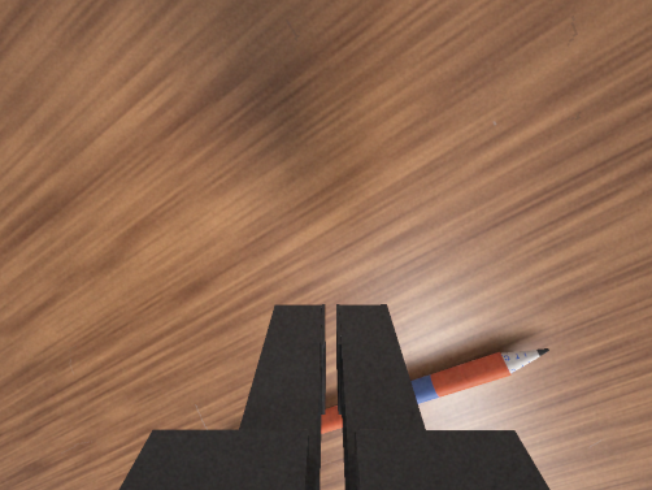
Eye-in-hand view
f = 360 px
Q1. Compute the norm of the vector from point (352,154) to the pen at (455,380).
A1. Around 9 cm, point to point.

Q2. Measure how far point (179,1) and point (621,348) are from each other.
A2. Close to 19 cm.

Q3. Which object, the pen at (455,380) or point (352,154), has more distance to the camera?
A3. The pen at (455,380) is more distant.

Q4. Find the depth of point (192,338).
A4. Point (192,338) sits about 15 cm away.

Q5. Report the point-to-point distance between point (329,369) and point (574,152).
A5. Looks like 12 cm.

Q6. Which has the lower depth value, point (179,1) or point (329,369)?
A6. Point (179,1) sits closer.

